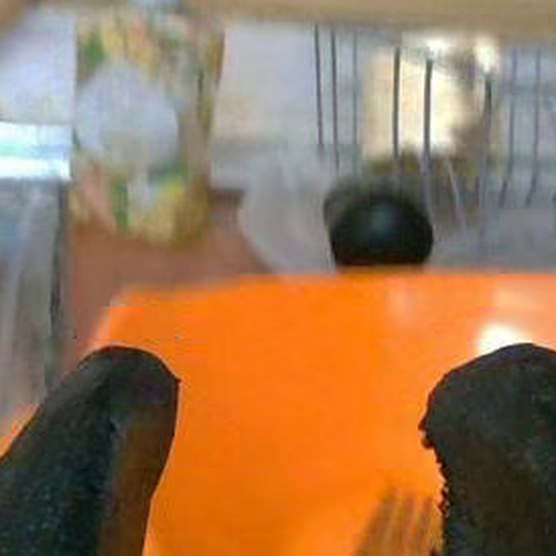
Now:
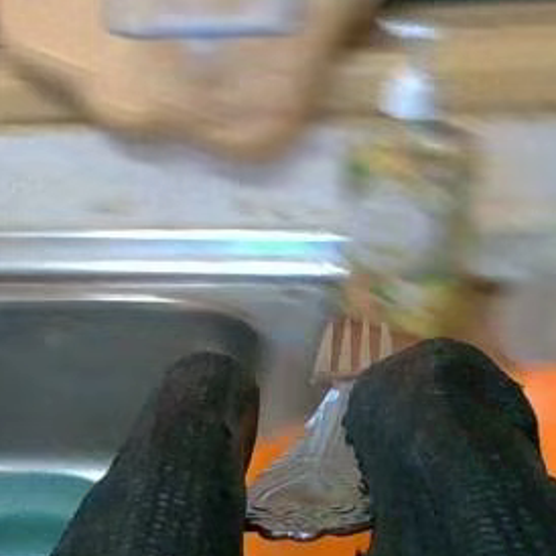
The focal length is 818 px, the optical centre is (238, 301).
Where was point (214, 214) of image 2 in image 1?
out of view
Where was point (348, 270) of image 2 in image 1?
[76, 172]
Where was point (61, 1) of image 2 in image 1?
out of view
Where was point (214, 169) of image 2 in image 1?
out of view
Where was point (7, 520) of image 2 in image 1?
out of view
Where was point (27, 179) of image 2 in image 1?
out of view
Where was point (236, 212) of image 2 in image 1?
out of view
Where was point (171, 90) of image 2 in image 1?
out of view
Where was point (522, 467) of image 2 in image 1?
on the gripper
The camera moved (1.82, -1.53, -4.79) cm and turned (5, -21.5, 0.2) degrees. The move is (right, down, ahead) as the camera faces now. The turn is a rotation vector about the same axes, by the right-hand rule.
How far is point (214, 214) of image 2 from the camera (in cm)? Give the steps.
Match in image 1: out of view, so can't triangulate
Estimated depth: about 64.9 cm
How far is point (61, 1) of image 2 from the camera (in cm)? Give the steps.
Match in image 1: out of view, so can't triangulate
Estimated depth: about 61.1 cm
